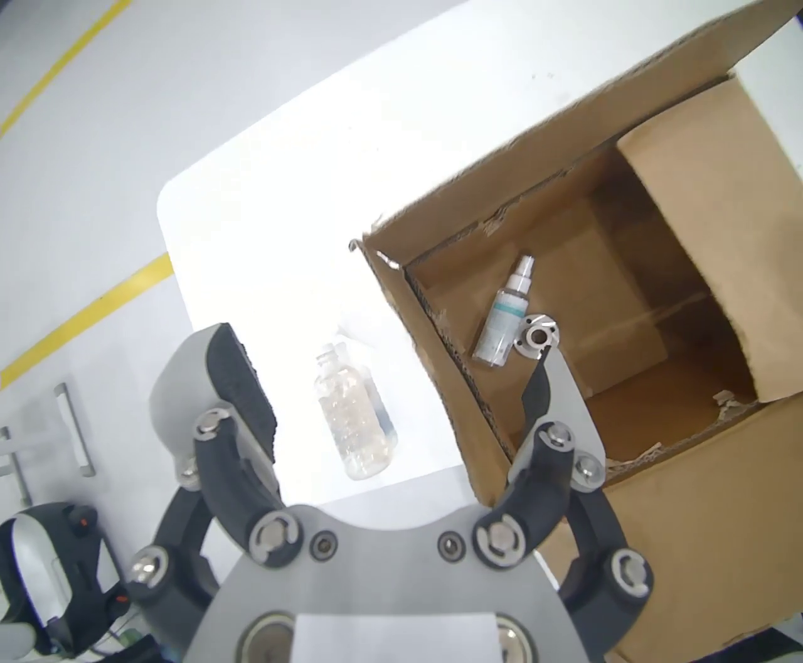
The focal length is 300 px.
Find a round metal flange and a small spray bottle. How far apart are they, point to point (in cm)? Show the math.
Round metal flange: at (539, 332), depth ~ 37.1 cm
Small spray bottle: at (500, 330), depth ~ 36.0 cm
Offset across the image ~ 5.4 cm
Depth offset = 37.1 - 36.0 = 1.1 cm
Total distance = sqrt(offset across the image**2 + depth offset**2) = sqrt(5.4**2 + 1.1**2) = 5.5 cm
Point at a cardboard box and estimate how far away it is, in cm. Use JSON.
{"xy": [656, 201], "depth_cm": 20.5}
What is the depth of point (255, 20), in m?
1.125
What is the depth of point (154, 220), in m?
1.203
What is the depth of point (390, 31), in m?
0.998
